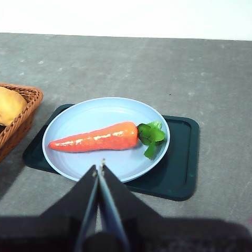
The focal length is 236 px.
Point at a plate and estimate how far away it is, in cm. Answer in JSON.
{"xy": [84, 112], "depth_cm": 43.0}
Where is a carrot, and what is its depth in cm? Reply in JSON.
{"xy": [99, 142], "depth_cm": 35.2}
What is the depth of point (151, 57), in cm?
60.6
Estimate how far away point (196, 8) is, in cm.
60.5
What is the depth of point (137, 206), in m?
0.086
